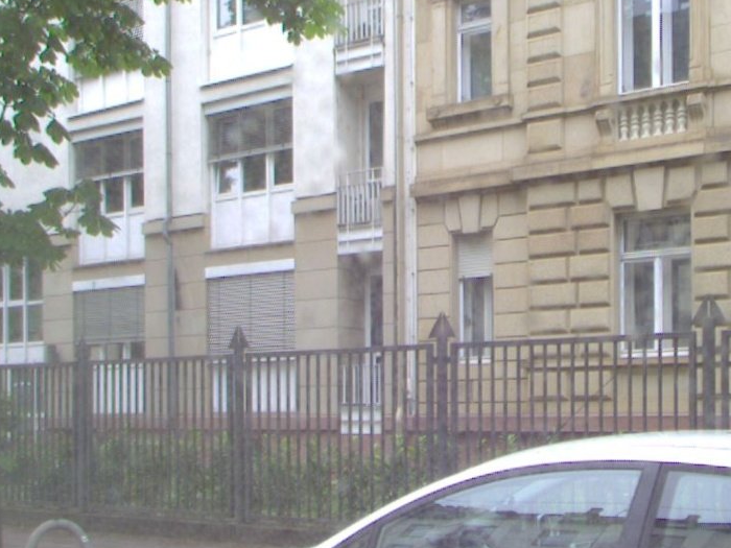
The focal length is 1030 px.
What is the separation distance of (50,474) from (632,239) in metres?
8.73

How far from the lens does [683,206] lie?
14.2m

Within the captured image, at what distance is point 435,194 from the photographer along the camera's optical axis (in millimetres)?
16664

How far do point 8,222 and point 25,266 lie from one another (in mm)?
345

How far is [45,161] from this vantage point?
278 inches

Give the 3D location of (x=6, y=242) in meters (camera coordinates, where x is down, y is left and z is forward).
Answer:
(-0.17, 2.19, 6.59)

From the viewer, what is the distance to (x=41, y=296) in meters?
25.6

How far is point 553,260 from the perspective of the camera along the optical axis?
15.3 metres

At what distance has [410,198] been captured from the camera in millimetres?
17153

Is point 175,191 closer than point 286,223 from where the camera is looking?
No

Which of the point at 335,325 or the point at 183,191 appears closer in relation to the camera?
the point at 335,325

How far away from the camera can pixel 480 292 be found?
675 inches

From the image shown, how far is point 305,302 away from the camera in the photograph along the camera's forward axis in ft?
59.8

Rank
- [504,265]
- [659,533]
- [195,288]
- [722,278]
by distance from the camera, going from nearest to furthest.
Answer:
[659,533] → [722,278] → [504,265] → [195,288]

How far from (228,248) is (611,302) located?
7702 mm

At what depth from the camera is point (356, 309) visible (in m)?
18.2

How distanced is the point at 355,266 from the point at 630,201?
17.7ft

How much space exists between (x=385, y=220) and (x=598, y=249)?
396cm

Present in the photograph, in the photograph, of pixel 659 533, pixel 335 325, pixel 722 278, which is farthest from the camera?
pixel 335 325

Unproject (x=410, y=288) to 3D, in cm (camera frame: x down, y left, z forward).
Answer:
(25, -78, 1700)

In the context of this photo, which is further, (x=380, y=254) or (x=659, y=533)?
(x=380, y=254)

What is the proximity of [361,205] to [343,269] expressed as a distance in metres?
1.11

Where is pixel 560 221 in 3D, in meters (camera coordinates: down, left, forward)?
(-0.75, -2.91, 15.24)
